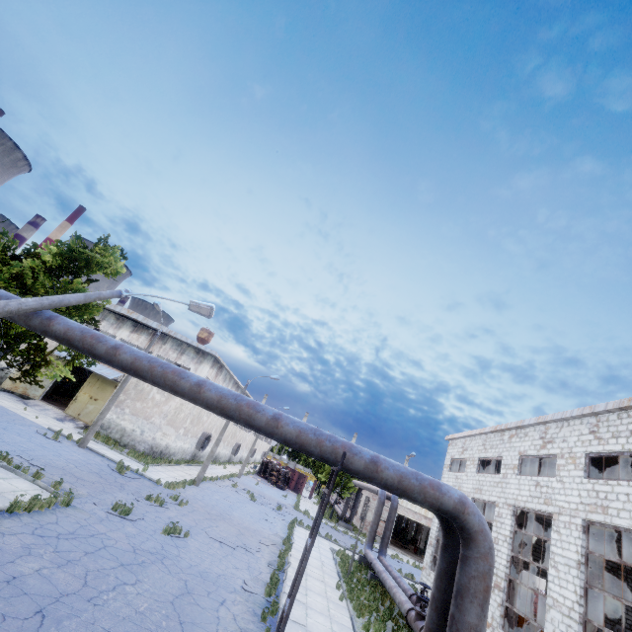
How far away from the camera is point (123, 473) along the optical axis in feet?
61.7

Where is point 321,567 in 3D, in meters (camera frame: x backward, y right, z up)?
(-18.38, 0.32, -14.61)

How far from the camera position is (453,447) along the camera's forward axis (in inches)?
1011

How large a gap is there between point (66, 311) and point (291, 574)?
1584 centimetres

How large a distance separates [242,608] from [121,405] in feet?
75.2

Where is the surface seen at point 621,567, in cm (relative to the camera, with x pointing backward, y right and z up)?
(-2336, 2259, -1858)

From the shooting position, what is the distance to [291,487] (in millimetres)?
53938

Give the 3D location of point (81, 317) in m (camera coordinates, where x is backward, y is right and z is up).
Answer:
(-12.86, -9.54, -0.06)

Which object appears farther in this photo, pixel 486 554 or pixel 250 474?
pixel 250 474

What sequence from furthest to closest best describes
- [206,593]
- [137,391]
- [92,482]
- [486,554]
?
[137,391], [92,482], [206,593], [486,554]

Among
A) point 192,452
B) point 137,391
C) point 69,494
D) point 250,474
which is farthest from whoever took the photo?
point 250,474

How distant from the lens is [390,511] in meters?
24.2

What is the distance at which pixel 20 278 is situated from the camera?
12.7 meters

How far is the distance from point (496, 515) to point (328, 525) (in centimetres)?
2272

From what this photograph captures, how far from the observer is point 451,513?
242 inches

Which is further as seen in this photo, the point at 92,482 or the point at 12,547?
the point at 92,482

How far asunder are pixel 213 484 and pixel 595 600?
26.2 meters

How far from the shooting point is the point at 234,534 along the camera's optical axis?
17109 mm

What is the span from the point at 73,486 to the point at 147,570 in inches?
259

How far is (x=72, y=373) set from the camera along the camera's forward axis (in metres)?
38.4

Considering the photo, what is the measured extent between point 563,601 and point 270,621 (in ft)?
35.3

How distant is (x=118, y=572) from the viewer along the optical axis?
909 centimetres

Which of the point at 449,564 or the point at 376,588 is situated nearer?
the point at 449,564
